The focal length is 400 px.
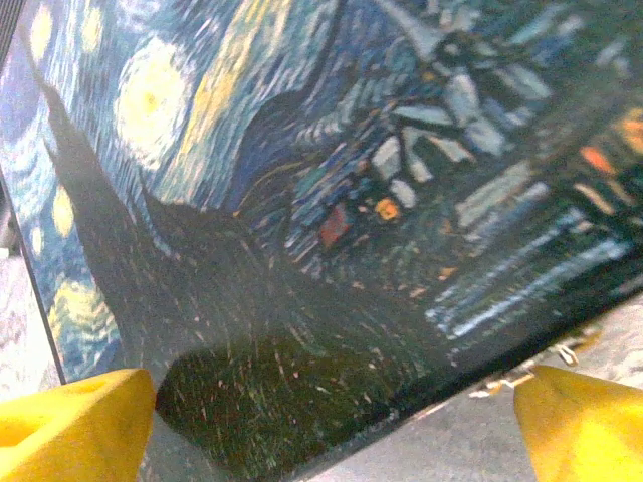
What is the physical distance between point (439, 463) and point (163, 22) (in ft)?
0.53

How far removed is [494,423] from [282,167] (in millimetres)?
114

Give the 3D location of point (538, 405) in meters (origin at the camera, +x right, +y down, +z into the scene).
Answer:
(0.046, 0.035, 0.084)

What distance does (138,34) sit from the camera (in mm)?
99

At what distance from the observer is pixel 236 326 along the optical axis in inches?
3.17

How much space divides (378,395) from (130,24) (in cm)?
10.8

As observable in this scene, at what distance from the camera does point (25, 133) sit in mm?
138

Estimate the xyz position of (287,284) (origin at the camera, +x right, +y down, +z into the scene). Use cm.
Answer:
(-0.7, 0.8, 7.3)

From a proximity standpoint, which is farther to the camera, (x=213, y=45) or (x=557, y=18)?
(x=213, y=45)

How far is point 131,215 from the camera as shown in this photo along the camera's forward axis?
0.331 feet

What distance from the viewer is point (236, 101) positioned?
0.08 metres

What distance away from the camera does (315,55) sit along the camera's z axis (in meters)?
0.07

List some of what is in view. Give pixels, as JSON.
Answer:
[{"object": "key", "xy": [522, 379]}]

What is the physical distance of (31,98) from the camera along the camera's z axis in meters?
0.14

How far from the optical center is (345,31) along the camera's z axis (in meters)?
0.07

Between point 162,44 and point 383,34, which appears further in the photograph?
point 162,44

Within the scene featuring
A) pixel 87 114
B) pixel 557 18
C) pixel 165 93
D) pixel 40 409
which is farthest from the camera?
pixel 87 114

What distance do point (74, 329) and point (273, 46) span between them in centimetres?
10.2
